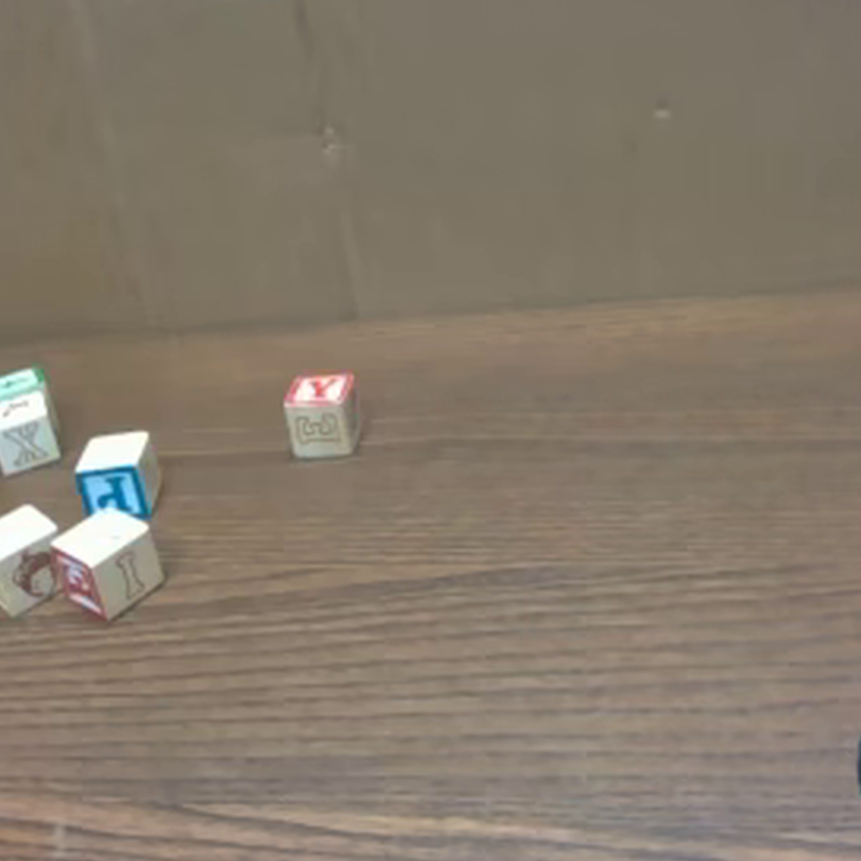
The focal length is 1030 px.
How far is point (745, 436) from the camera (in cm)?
46.7
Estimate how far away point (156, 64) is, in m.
0.62
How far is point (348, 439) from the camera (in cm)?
50.6
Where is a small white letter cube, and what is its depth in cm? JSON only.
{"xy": [108, 556], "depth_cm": 41.0}
